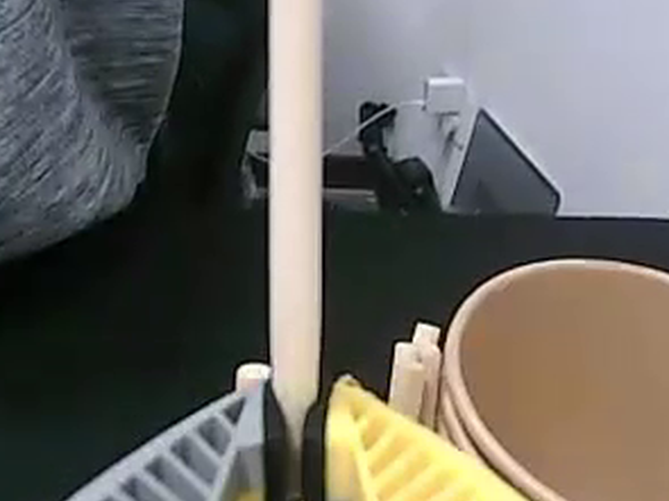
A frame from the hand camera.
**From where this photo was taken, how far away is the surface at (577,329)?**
It's roughly 23.4 centimeters from the lens.

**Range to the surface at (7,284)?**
Approximately 46.9 centimeters.

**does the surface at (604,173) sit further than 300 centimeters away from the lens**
Nope

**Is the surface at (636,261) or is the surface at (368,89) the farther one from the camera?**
Looks like the surface at (368,89).

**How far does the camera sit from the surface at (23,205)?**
40.6 centimeters or so.

